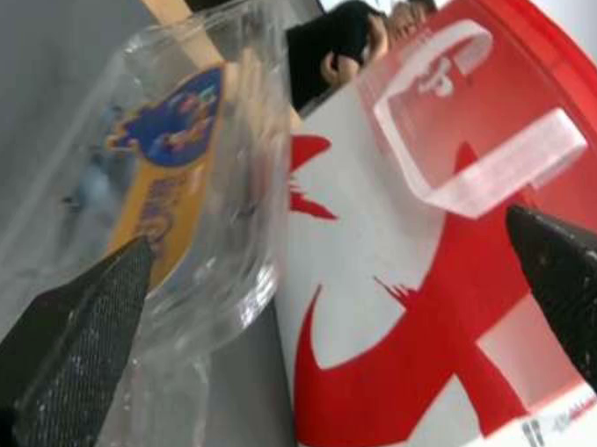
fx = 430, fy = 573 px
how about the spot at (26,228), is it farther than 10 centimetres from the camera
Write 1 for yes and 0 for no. 1
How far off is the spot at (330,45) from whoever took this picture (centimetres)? 175.1 centimetres.
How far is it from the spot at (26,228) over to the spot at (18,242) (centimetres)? 0.8 centimetres.
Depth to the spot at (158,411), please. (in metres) 0.218 metres.
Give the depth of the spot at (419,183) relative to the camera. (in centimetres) 31.2 centimetres.
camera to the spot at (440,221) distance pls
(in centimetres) 30.4 centimetres.
